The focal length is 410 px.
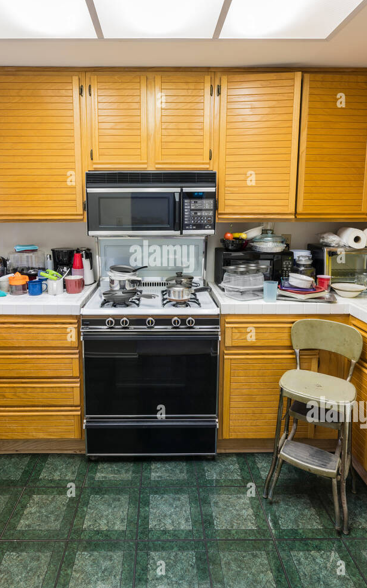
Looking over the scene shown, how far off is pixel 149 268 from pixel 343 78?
68.5 inches

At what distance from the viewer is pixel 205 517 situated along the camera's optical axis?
2103 mm

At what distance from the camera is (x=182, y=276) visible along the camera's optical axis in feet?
9.64

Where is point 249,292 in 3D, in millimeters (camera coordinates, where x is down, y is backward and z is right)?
(-9, -2645, 414)

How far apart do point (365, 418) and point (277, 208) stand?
4.46 ft

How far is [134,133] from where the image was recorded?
260cm

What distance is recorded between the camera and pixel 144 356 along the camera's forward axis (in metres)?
2.43

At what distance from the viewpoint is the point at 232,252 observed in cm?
279

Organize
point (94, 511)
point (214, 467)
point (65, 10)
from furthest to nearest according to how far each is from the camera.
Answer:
point (214, 467) > point (94, 511) > point (65, 10)

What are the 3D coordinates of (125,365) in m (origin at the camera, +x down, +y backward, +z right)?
(0.42, -2.43, -0.34)

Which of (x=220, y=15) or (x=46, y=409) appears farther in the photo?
(x=46, y=409)

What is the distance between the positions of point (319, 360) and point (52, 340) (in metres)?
1.63

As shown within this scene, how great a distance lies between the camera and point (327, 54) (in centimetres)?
238

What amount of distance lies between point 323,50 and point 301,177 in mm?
717

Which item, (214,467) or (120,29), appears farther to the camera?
(214,467)

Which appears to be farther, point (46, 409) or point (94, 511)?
point (46, 409)

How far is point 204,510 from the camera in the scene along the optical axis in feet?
7.06

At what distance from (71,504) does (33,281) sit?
1.32m

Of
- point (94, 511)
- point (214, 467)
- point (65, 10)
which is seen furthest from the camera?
point (214, 467)

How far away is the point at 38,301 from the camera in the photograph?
8.09 ft

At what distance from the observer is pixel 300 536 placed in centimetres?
201

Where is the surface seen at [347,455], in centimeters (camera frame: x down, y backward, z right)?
(78, -207, 80)

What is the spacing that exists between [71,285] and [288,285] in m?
1.41
